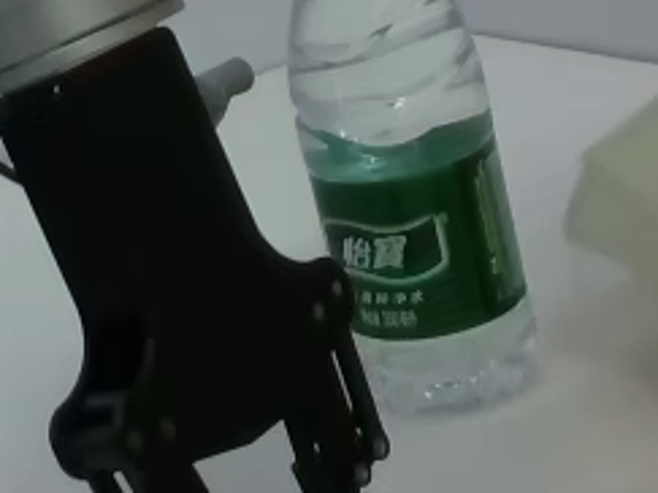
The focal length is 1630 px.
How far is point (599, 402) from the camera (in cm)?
51.1
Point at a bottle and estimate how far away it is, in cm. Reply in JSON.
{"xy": [388, 82], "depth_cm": 49.2}
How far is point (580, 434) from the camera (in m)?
0.493
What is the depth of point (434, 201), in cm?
49.8
